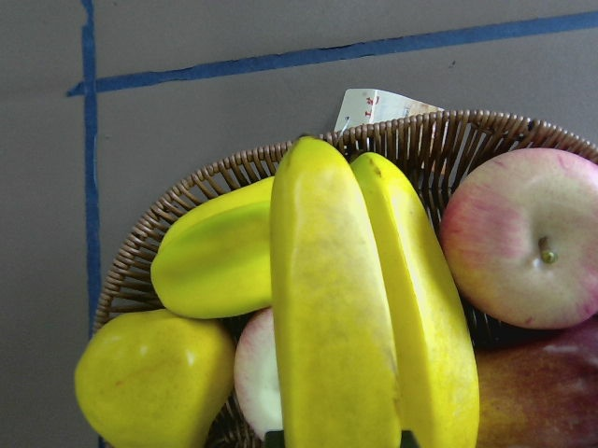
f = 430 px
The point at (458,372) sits 16.7cm from the camera.
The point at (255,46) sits 28.9cm from the camera.
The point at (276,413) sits 18.8cm from the camera.
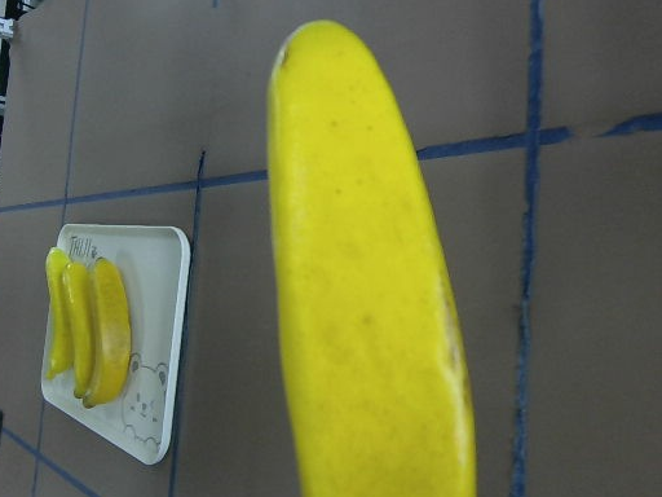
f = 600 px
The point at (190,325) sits 65.8cm from the camera.
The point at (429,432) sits 11.3cm from the camera.
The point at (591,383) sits 34.3cm from the camera.
